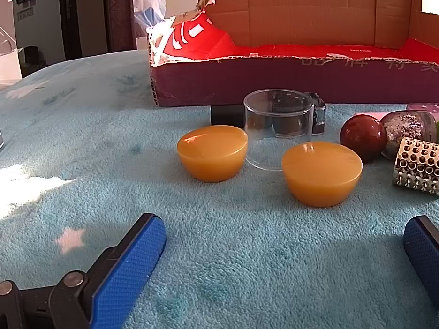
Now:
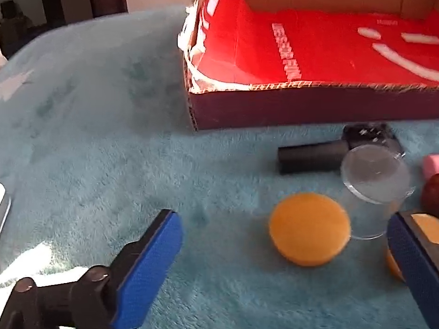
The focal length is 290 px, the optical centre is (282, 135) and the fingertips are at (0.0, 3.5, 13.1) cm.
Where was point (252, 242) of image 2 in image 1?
[170, 166]
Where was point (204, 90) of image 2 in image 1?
[161, 63]
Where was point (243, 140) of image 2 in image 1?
[192, 111]
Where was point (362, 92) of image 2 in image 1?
[291, 63]
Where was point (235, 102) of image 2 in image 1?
[186, 75]
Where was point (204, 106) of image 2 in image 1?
[162, 79]
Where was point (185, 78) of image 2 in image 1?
[150, 58]
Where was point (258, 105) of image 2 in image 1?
[206, 78]
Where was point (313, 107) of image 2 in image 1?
[253, 81]
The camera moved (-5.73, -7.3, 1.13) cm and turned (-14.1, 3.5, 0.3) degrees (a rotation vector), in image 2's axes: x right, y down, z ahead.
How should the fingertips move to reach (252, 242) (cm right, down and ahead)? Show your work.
Match in image 1: (170, 166)
Lens distortion: small
With the camera's turn undone = (170, 166) rotated by (14.1, -3.5, -0.3) degrees = (149, 95)
Shift in y = 95 - 242 = -147 px
Pixels from centre = 95 - 135 = -40 px
Depth = (focal length * move down - pixels from centre * move ahead) / shift = (290 * (-7.3) - (-40) * 1.13) / (-147) = (-2117 - (-45.2)) / (-147) = -2071.8 / (-147) = 14.1 cm
Right of the camera: about -1.5 cm
Down from the camera: about 5.5 cm
Offset = (right, down, depth) - fingertips = (-1.5, 5.5, 14.1) - (0.0, 3.5, 13.1) = (-1.5, 2.0, 1.0) cm
Is that point where the fingertips would close? no
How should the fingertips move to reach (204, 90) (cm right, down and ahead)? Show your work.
Match in image 1: (161, 63)
Lens distortion: large, but it mostly cancels out here
With the camera's turn undone = (161, 63) rotated by (14.1, -3.5, -0.3) degrees = (125, -22)
Shift in y = -22 - 90 = -112 px
Pixels from centre = -22 - 135 = -157 px
Depth = (focal length * move down - pixels from centre * move ahead) / shift = (290 * (-7.3) - (-157) * 1.13) / (-112) = (-2117 - (-177.41)) / (-112) = -1939.59 / (-112) = 17.3 cm
Right of the camera: about -4.8 cm
Down from the camera: about -2.8 cm
Offset = (right, down, depth) - fingertips = (-4.8, -2.8, 17.3) - (0.0, 3.5, 13.1) = (-4.8, -6.3, 4.2) cm
Is that point where the fingertips would close? no
